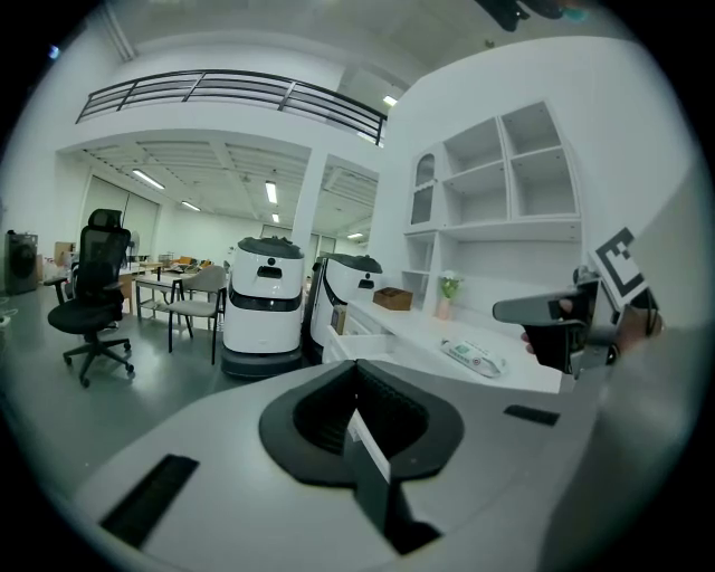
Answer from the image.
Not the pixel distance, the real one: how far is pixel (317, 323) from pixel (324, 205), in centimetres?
338.2
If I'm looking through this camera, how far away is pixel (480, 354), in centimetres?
35.3
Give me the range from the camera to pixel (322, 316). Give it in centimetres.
143.3
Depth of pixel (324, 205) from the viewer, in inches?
154.0
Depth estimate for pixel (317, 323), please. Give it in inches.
57.6
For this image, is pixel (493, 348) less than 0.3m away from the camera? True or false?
False
